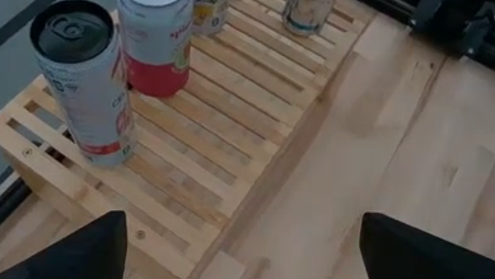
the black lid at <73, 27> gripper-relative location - 10.4 cm left, then 4.7 cm up, then 19.2 cm forward
